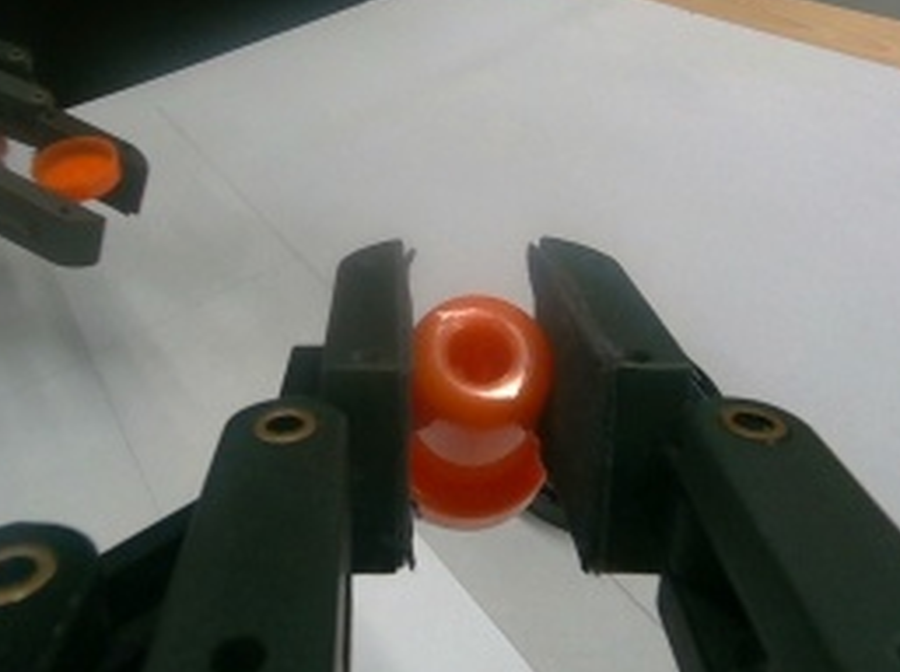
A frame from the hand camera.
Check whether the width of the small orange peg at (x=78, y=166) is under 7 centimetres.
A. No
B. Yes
B.
